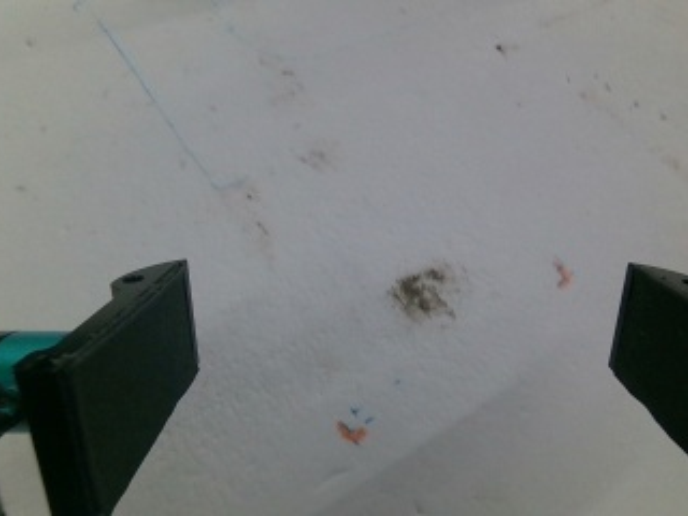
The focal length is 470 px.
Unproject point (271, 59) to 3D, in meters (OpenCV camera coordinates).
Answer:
(-0.035, -0.098, 0.231)

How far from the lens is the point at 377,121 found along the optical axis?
0.213 meters

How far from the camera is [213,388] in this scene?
14.5 cm

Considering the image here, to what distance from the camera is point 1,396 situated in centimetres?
6.7

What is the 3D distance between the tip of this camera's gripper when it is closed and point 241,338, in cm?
6.4

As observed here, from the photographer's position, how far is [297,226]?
17.9 centimetres

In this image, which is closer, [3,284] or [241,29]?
[3,284]

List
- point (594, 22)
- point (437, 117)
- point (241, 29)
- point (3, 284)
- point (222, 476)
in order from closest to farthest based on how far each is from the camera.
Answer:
point (222, 476) → point (3, 284) → point (437, 117) → point (241, 29) → point (594, 22)

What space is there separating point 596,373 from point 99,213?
0.611 ft

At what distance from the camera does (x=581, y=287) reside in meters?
0.173

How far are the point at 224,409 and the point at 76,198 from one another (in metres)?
0.101

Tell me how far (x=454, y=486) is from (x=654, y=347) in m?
0.075

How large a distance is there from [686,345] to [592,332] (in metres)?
0.093

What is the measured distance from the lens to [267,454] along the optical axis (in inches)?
5.35

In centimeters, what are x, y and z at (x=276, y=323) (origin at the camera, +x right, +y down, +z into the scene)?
(-2.3, 2.2, 15.7)

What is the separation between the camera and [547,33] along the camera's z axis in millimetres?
262

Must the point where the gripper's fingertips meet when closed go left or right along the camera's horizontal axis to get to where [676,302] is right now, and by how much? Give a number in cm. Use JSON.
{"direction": "right", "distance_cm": 4.5}

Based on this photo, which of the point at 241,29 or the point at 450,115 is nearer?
the point at 450,115

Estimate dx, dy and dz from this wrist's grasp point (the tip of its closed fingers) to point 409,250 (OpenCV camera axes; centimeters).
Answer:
(1.2, -1.0, 6.3)

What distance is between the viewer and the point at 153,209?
17.8 centimetres

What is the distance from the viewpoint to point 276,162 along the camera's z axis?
195mm

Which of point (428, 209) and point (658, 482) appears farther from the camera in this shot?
point (428, 209)

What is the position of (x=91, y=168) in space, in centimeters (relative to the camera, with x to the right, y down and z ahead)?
(-10.0, -3.5, 18.6)

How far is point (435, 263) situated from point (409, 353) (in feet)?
0.123

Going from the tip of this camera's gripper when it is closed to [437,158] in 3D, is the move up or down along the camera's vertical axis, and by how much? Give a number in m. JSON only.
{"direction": "up", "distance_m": 0.051}

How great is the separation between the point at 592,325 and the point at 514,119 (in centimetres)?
10.7

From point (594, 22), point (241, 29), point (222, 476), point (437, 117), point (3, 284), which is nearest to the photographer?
point (222, 476)
